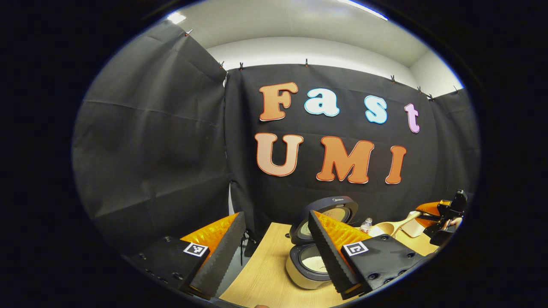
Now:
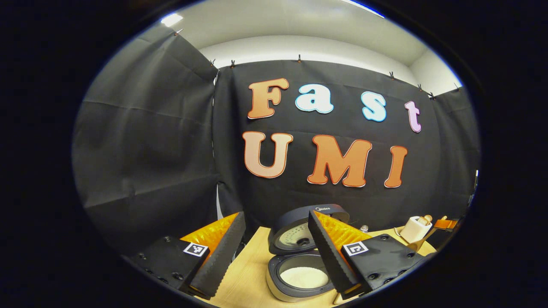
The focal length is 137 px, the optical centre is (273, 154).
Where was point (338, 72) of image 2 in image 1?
[342, 77]
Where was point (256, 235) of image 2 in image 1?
[269, 230]
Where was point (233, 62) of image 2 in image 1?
[241, 65]
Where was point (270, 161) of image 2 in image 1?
[281, 160]
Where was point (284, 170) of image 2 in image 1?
[295, 168]
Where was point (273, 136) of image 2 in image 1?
[284, 137]
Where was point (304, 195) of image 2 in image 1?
[313, 191]
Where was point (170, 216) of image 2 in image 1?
[188, 216]
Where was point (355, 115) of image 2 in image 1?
[359, 118]
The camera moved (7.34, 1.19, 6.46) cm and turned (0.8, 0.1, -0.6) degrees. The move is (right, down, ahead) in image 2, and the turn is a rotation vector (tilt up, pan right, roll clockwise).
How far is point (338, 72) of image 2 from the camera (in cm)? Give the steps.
Match in image 1: (342, 77)
Lens distortion: too large to triangulate
Estimated depth ≈ 72.1 cm
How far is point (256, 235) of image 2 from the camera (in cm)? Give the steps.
Match in image 1: (269, 230)
Lens distortion: too large to triangulate
Estimated depth ≈ 68.6 cm
